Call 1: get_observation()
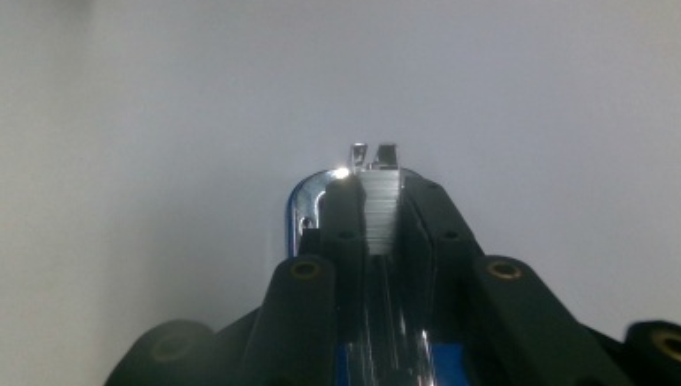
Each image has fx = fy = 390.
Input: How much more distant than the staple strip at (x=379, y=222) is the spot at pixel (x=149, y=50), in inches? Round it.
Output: With the staple strip at (x=379, y=222) set to zero depth, the spot at pixel (x=149, y=50) sits at 3 inches.
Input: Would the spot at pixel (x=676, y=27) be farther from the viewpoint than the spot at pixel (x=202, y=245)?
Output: Yes.
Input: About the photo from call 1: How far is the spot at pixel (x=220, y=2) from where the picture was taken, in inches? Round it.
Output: Looking through the camera, the spot at pixel (x=220, y=2) is about 8 inches away.
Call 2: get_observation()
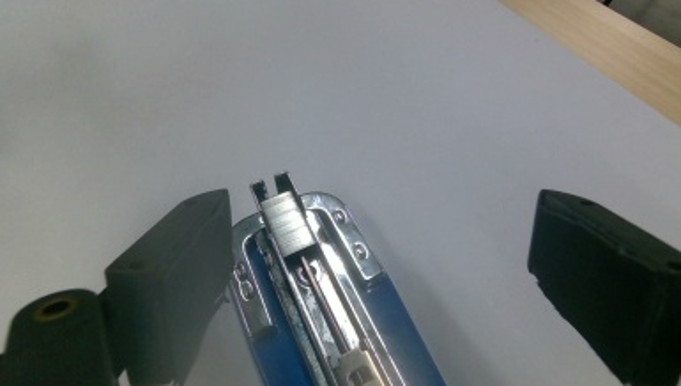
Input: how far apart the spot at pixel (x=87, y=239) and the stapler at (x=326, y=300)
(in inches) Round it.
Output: The distance from the spot at pixel (x=87, y=239) to the stapler at (x=326, y=300) is 5 inches.
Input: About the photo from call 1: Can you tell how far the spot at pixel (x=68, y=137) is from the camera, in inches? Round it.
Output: The spot at pixel (x=68, y=137) is at a depth of 6 inches.
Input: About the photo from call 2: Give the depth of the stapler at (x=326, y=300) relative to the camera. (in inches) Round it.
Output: The stapler at (x=326, y=300) sits 5 inches from the camera.
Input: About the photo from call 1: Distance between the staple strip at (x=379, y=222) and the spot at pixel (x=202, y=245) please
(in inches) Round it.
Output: The distance separating the staple strip at (x=379, y=222) and the spot at pixel (x=202, y=245) is roughly 3 inches.
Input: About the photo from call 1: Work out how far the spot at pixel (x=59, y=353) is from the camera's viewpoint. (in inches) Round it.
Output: Measured from the camera, the spot at pixel (x=59, y=353) is 5 inches away.
